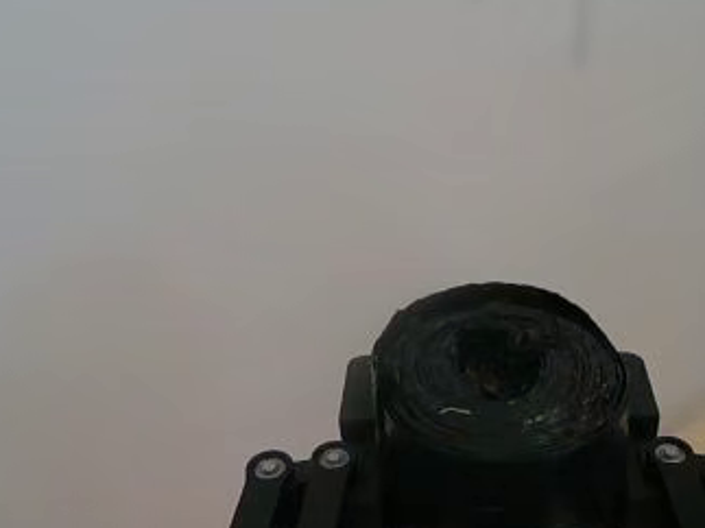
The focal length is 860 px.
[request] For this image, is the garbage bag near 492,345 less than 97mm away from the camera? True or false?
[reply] False
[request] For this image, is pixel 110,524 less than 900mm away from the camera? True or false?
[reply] True
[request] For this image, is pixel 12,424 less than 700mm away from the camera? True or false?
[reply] True
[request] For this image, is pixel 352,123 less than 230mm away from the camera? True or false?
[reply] False
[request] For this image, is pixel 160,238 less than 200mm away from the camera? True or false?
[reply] False
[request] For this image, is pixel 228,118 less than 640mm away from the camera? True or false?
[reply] True
